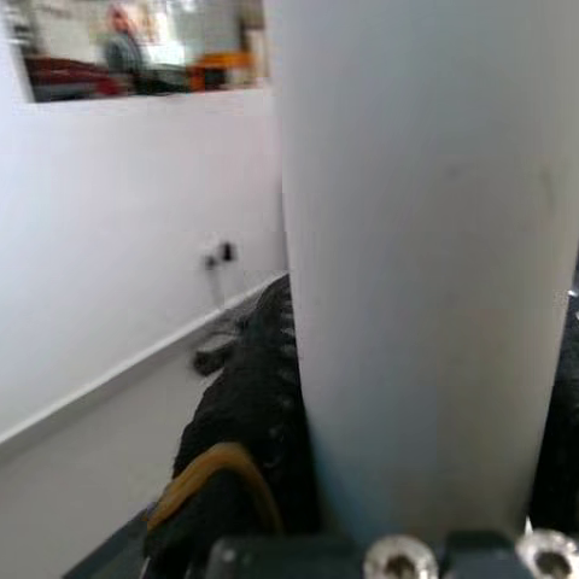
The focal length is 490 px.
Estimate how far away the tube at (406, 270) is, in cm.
6.1
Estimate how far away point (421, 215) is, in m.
0.06
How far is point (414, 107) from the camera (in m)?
0.05
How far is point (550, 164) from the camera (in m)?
0.06
